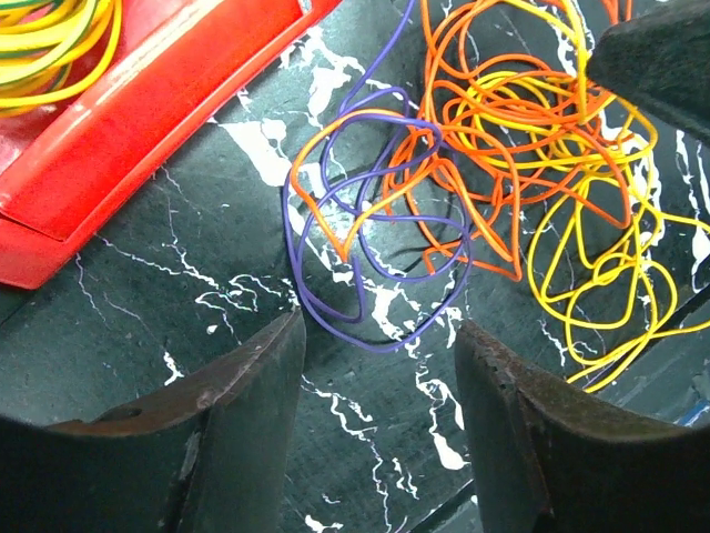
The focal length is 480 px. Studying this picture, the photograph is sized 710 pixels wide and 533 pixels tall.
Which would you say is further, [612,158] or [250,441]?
[612,158]

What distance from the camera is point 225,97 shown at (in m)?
0.134

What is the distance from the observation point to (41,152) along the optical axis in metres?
0.109

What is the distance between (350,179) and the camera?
178 millimetres

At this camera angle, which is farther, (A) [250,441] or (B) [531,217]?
(B) [531,217]

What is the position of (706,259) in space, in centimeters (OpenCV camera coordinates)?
(19.5, -0.4, 25.3)

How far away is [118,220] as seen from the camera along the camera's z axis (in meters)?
0.159

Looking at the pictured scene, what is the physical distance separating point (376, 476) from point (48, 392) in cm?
13.2

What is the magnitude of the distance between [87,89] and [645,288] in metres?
0.253

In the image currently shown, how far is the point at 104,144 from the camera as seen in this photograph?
0.117m

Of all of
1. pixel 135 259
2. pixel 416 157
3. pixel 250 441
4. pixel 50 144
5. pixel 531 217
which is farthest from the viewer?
pixel 531 217

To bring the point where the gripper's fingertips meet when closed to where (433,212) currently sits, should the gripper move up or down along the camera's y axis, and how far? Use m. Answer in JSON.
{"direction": "up", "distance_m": 0.041}

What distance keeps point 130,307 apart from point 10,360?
0.127ft

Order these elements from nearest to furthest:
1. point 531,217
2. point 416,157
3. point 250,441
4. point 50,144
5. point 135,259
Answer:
point 250,441
point 50,144
point 135,259
point 416,157
point 531,217

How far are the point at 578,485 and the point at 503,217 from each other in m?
0.165

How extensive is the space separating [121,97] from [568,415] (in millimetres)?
114

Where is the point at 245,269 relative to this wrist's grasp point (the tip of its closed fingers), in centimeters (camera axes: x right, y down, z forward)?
(-4.5, -1.8, 2.6)

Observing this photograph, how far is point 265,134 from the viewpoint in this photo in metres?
0.168

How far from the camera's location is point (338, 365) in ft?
0.638

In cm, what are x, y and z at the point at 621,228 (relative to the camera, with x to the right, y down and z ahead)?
(13.1, -1.9, 22.7)

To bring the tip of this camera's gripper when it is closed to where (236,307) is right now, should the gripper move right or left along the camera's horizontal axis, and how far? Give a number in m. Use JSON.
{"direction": "left", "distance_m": 0.049}

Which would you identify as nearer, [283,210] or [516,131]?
[283,210]

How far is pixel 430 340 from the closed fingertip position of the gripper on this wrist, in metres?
0.064

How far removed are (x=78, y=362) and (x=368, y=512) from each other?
13.6 cm

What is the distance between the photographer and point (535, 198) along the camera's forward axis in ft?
0.657

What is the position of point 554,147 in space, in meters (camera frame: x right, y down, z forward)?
(0.085, -0.051, 0.199)

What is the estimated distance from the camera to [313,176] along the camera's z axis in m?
0.176
